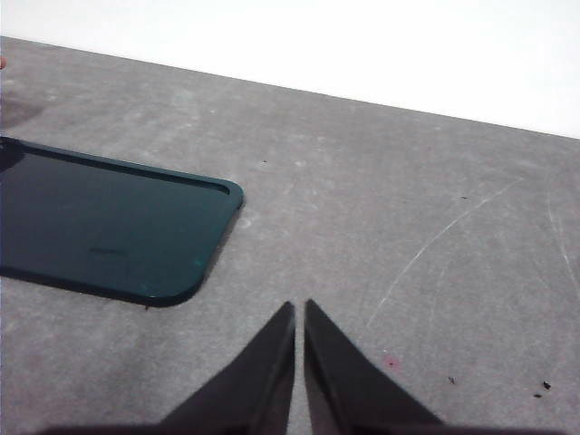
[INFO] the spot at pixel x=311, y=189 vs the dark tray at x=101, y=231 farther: The spot at pixel x=311, y=189.
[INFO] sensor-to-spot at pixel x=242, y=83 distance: 27.0 inches.
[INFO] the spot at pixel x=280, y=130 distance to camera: 21.3 inches.
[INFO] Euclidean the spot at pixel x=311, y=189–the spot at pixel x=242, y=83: 13.5 inches.
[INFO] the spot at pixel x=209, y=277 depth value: 11.6 inches.
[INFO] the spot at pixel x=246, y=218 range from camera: 14.2 inches.
